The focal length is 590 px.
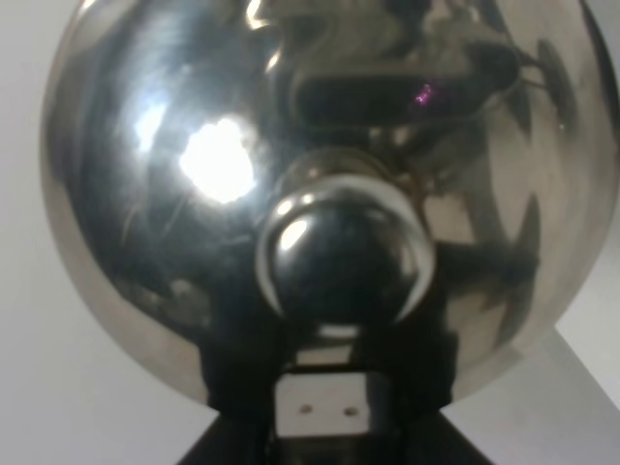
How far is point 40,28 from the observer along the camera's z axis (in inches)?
12.39

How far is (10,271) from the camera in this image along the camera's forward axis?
31.7cm

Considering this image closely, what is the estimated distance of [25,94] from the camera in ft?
1.01

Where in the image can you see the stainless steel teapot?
(310, 193)

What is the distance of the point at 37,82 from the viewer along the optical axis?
31.0cm

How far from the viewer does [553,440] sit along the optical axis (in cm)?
29.9

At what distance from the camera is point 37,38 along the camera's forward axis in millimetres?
315

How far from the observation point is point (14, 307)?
318 mm
